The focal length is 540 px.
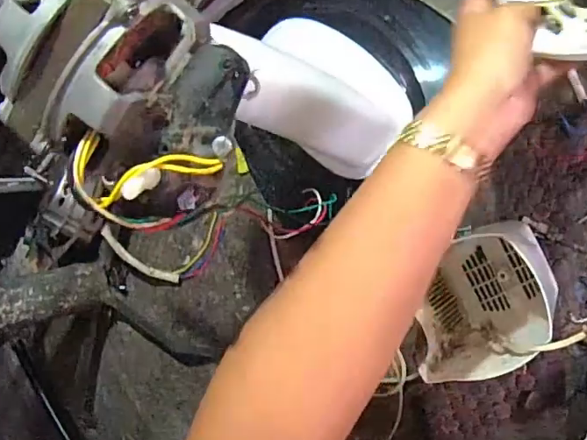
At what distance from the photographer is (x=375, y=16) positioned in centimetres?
54.3

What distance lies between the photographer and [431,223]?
11.30 inches

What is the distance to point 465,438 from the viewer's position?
54.2cm

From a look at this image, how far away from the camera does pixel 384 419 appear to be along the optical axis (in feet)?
1.886
